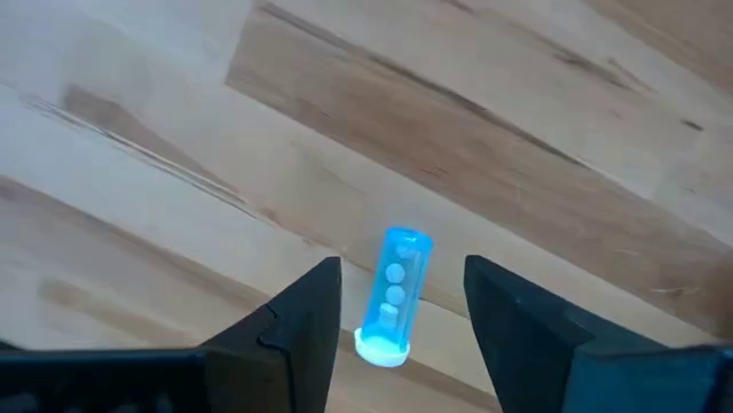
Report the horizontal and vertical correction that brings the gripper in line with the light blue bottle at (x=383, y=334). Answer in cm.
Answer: 0.6 to the left and 6.3 down
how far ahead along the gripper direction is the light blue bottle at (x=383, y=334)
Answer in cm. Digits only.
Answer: 4.9
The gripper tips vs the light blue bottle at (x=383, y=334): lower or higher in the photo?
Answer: higher
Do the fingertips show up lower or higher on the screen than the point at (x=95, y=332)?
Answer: higher
